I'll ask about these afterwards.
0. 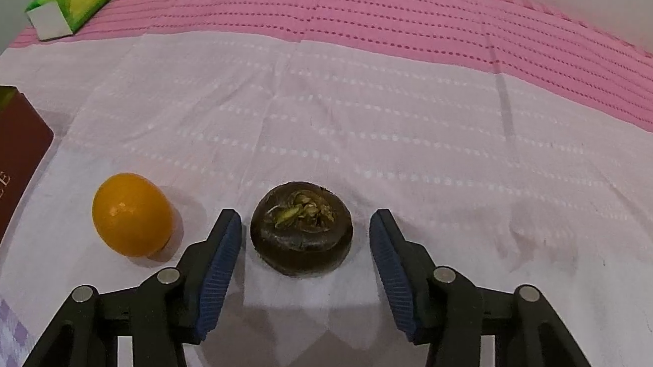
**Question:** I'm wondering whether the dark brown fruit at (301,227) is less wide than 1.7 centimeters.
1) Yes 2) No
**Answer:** 2) No

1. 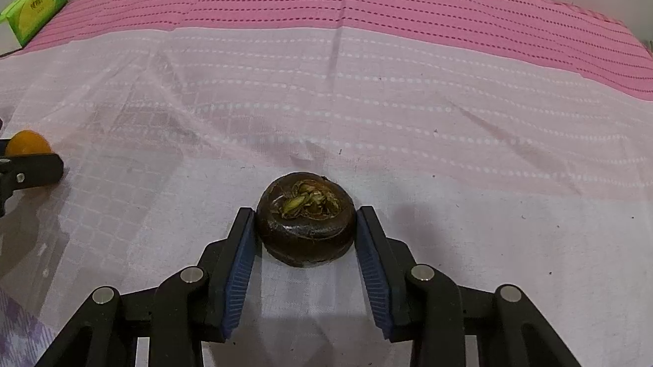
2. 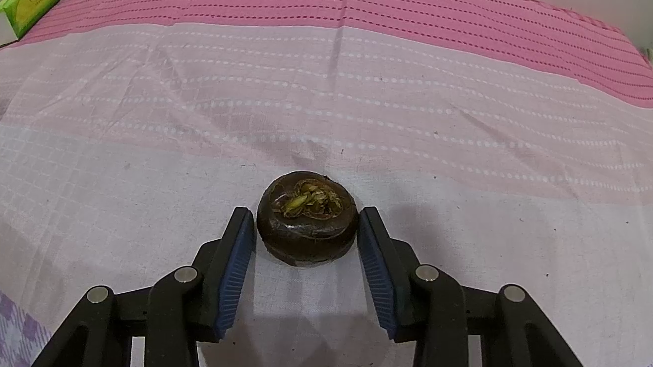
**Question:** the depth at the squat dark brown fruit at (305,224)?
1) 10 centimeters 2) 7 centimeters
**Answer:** 1) 10 centimeters

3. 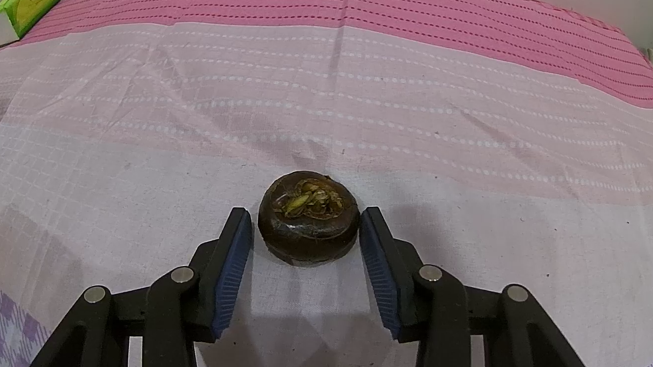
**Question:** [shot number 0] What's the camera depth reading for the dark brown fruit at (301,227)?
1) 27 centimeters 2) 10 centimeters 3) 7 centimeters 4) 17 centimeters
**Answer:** 2) 10 centimeters

